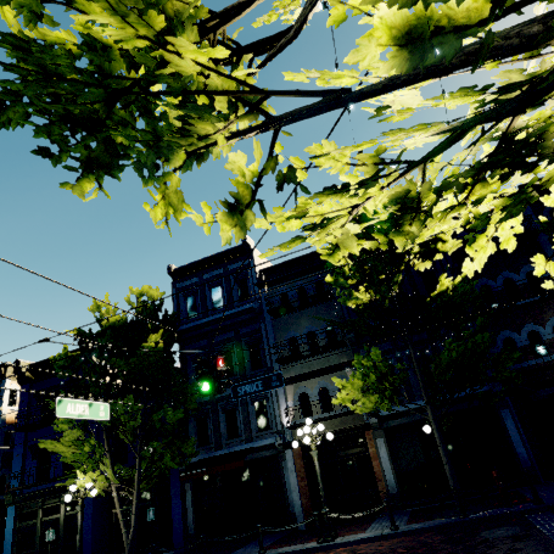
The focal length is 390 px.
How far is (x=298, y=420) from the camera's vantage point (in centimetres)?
1763

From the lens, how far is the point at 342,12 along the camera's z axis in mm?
1267

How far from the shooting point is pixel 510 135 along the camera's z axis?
86.7 inches

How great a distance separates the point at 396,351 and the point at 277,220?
15316 mm

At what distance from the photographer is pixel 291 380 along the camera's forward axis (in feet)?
60.7

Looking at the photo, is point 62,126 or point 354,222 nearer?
point 62,126

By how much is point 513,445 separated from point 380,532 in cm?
652

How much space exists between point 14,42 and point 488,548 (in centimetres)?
1044

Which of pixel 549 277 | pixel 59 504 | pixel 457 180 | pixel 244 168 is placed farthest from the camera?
pixel 59 504

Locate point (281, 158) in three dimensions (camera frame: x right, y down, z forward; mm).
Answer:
(41, -734, 2479)

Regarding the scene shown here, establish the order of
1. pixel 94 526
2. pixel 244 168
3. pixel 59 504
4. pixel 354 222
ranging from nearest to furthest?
pixel 244 168, pixel 354 222, pixel 94 526, pixel 59 504

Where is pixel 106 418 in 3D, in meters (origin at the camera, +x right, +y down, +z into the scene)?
(-4.72, 3.99, 11.12)

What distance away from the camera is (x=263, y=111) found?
67.6 inches

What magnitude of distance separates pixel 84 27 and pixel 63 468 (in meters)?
24.6

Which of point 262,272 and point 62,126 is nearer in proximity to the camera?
point 62,126

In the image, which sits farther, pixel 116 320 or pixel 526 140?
pixel 116 320

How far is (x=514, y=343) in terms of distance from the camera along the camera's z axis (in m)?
15.6

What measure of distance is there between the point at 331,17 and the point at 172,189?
134 centimetres

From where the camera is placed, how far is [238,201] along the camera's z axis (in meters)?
2.05

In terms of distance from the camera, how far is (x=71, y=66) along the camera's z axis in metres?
1.50

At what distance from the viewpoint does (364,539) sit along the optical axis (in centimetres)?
1081

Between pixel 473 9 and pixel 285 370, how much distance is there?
18552 mm

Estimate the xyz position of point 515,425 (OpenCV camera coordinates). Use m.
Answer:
(9.10, 5.67, 13.99)
